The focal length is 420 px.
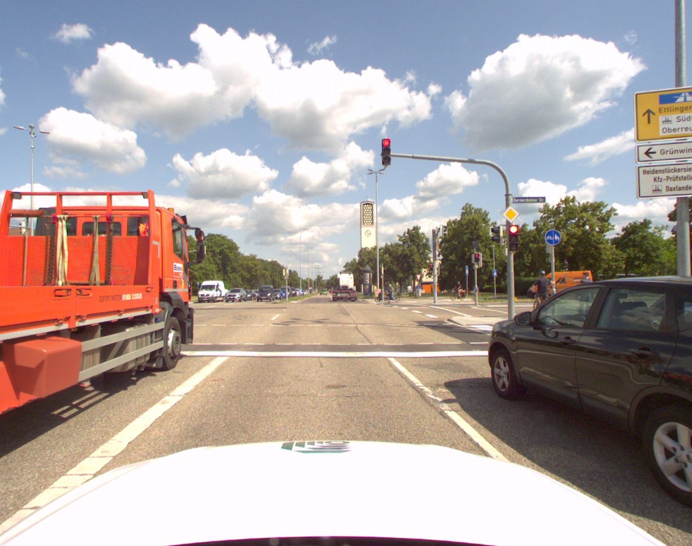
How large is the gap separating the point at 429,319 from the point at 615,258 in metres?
33.6

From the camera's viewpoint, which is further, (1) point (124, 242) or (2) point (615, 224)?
(2) point (615, 224)

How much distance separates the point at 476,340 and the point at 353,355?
3.93m

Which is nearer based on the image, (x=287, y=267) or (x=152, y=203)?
(x=152, y=203)

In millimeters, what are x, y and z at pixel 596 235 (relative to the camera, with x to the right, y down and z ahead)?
(22400, -3310, 40230)

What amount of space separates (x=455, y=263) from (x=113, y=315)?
197ft

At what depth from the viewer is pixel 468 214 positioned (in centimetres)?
6292

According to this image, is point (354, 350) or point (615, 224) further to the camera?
point (615, 224)

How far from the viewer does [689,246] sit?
3914 cm

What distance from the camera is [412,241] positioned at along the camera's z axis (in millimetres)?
60176

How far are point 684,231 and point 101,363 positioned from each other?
46.1 meters

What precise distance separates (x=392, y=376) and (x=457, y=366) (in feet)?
4.75

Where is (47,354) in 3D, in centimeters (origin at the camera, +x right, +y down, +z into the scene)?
(-275, 74, 360)

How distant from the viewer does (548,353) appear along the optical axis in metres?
4.51

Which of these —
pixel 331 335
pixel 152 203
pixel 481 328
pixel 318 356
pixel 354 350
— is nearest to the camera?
pixel 152 203

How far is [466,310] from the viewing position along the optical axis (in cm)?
2161

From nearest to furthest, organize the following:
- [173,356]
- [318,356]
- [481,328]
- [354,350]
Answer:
[173,356] → [318,356] → [354,350] → [481,328]

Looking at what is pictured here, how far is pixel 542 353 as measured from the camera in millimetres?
4668

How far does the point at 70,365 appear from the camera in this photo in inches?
155

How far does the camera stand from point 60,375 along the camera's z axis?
3808 mm

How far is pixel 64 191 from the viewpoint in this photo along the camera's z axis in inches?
247

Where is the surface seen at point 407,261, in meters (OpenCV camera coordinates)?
(8.37, -1.59, 60.17)

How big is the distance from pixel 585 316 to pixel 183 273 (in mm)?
6668
